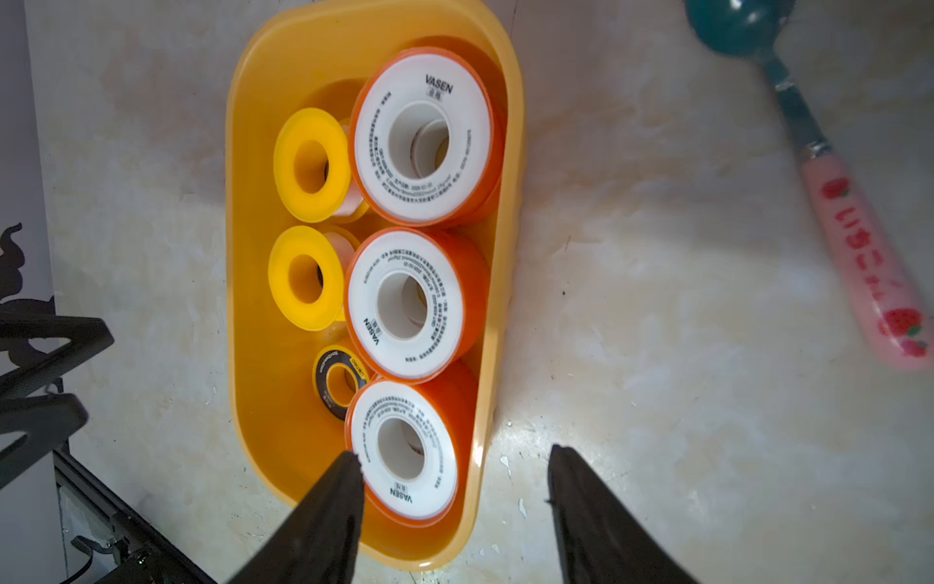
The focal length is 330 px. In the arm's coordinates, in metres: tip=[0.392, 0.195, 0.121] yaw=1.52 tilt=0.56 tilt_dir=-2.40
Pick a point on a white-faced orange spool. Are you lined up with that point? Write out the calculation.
White-faced orange spool: pixel (423, 106)
Going straight down, the gripper lands at: (533, 362)
Offset right in the image ≈ -0.043 m
Offset up in the image ≈ 0.121 m
Image right, in the arm's axes = (cos(yaw), sin(yaw)) = (cos(1.52), sin(1.52)) = (0.051, 0.999)
Image up, in the arm's axes = (-sin(yaw), cos(yaw)) = (-0.999, 0.051)
Move = offset right · image right + offset up · image up = -0.043 · (0.051, 0.999) + 0.121 · (-0.999, 0.051) = (-0.123, -0.037) m
Target = tip + move = (0.392, 0.195) + (-0.123, -0.037) = (0.269, 0.158) m
Distance to move = √((-0.123)² + (-0.037)²) = 0.128 m
Lined up (within 0.02 m)? 0.128 ≥ 0.02, so no
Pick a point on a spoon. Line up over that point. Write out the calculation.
Spoon: pixel (737, 27)
Going straight down, the gripper lands at: (533, 362)
Offset right in the image ≈ 0.083 m
Offset up in the image ≈ 0.144 m
Image right, in the arm's axes = (cos(yaw), sin(yaw)) = (cos(1.52), sin(1.52)) = (0.051, 0.999)
Image up, in the arm's axes = (-sin(yaw), cos(yaw)) = (-0.999, 0.051)
Move = offset right · image right + offset up · image up = 0.083 · (0.051, 0.999) + 0.144 · (-0.999, 0.051) = (-0.140, 0.090) m
Target = tip + move = (0.392, 0.195) + (-0.140, 0.090) = (0.252, 0.285) m
Distance to move = √((-0.140)² + 0.090²) = 0.166 m
Lined up already (within 0.02 m)? 0.166 ≥ 0.02, so no
